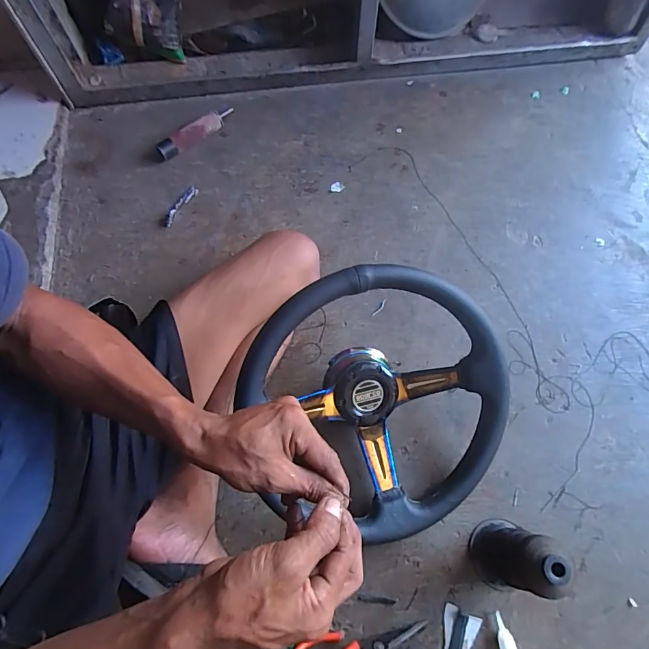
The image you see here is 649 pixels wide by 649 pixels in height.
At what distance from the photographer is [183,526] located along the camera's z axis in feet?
1.633

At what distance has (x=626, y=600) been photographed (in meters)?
0.520

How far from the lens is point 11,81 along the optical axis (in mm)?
821

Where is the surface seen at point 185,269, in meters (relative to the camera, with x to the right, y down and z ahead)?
(-0.233, -0.093, 0.701)

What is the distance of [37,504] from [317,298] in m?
0.326

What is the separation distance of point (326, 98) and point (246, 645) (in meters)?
0.889

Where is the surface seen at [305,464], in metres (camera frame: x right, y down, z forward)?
(-0.016, 0.118, 0.352)

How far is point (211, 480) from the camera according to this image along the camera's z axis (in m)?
0.547

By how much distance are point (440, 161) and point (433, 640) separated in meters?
0.758

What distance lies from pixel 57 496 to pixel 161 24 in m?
0.810

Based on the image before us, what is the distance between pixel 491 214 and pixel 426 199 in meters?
0.118

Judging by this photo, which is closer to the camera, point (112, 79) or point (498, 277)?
point (498, 277)

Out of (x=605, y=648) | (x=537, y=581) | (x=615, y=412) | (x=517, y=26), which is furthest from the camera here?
(x=517, y=26)

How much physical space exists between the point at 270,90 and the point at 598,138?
66.3 cm

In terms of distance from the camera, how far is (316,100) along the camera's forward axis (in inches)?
33.53

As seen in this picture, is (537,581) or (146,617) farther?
(537,581)

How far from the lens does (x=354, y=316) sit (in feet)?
2.199

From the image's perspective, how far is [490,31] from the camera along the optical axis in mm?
873

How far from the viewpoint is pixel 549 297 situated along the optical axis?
2.274 ft

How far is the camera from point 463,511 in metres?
0.560

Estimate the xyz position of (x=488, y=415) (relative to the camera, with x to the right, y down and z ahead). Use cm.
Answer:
(21.2, 11.8, 54.0)

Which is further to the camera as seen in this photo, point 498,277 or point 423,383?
point 498,277

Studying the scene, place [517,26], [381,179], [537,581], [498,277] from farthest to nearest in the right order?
[517,26] → [381,179] → [498,277] → [537,581]
